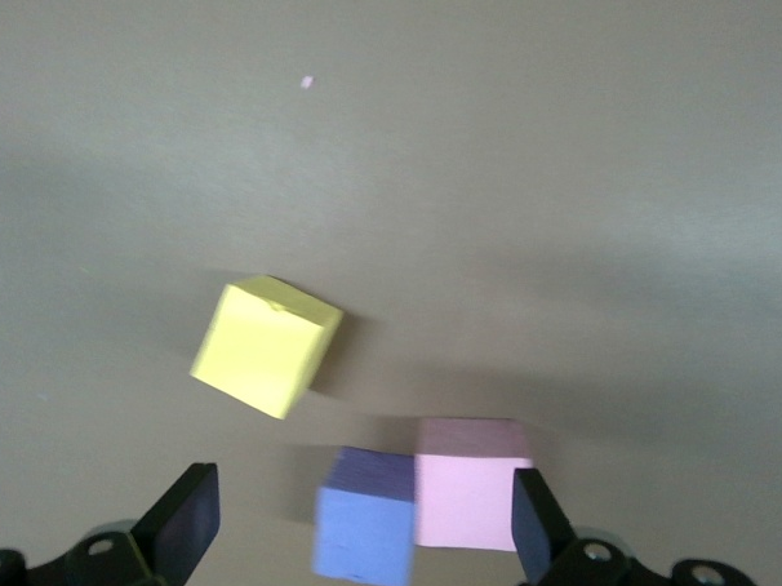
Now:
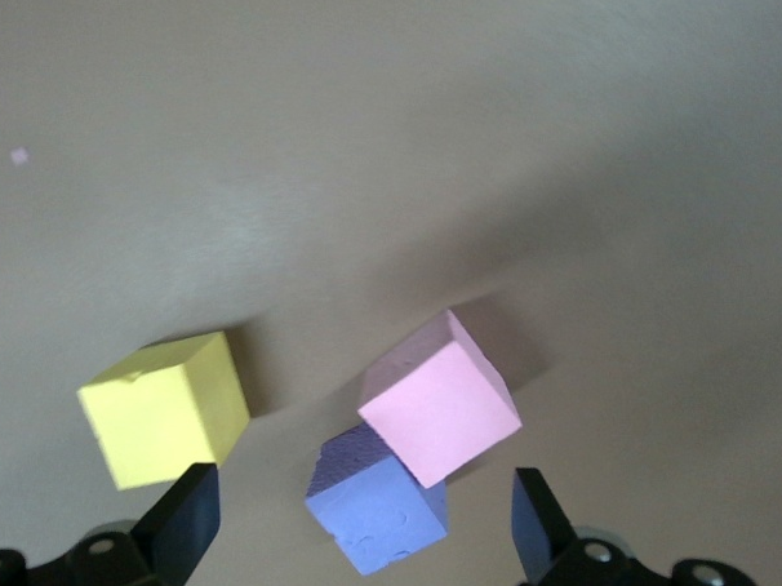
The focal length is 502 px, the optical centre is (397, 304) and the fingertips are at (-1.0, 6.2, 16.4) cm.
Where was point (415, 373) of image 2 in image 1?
[479, 460]
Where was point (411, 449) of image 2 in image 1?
[430, 509]
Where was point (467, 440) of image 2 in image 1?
[476, 534]
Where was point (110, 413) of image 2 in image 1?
[236, 319]
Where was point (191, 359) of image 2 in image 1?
[324, 325]
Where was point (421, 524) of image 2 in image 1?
[389, 567]
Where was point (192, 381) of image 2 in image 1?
[314, 342]
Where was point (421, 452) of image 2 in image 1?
[435, 516]
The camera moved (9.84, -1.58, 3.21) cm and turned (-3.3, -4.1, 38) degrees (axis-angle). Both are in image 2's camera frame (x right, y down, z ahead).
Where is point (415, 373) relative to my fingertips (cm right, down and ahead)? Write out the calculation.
In image 1: (479, 460)
Lens distortion: small
With the camera's turn undone = (479, 460) rotated by (3.3, 4.1, -38) degrees = (583, 338)
Disparity in x = 583 - 415 = 168 px
Pixels from centre = 583 - 397 = 186 px
Depth = (focal length * move right - pixels from centre * move ahead) / disparity = (502 * 9.84 - 186 * 3.21) / 168 = (4939.68 - 597.06) / 168 = 4342.62 / 168 = 25.8 cm
Right of the camera = (x - centre x) * depth / focal length = (415 - 397) * 25.8 / 502 = 0.9 cm
Down from the camera = (y - centre y) * depth / focal length = (373 - 304) * 25.8 / 502 = 3.5 cm
Offset = (right, down, depth) - fingertips = (0.9, 3.5, 25.8) - (-1.0, 6.2, 16.4) = (1.9, -2.7, 9.4) cm
Would the fingertips close on that exact spot? no
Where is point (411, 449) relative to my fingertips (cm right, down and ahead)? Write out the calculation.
In image 1: (430, 509)
Lens distortion: small
With the camera's turn undone = (430, 509) rotated by (3.3, 4.1, -38) degrees = (573, 406)
Disparity in x = 573 - 411 = 162 px
Pixels from centre = 573 - 397 = 176 px
Depth = (focal length * move right - pixels from centre * move ahead) / disparity = (502 * 9.84 - 176 * 3.21) / 162 = (4939.68 - 564.96) / 162 = 4374.72 / 162 = 27.0 cm
Right of the camera = (x - centre x) * depth / focal length = (411 - 397) * 27.0 / 502 = 0.8 cm
Down from the camera = (y - centre y) * depth / focal length = (449 - 304) * 27.0 / 502 = 7.8 cm
Offset = (right, down, depth) - fingertips = (0.8, 7.8, 27.0) - (-1.0, 6.2, 16.4) = (1.8, 1.6, 10.6) cm
Would the fingertips close on that exact spot? no
